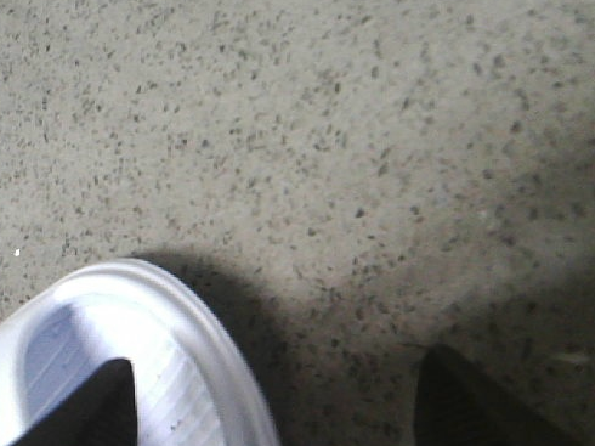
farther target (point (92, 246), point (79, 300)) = point (92, 246)
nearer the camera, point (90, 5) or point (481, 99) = point (481, 99)
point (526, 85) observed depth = 13.3 cm
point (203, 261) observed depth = 16.9 cm
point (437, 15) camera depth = 14.6 cm
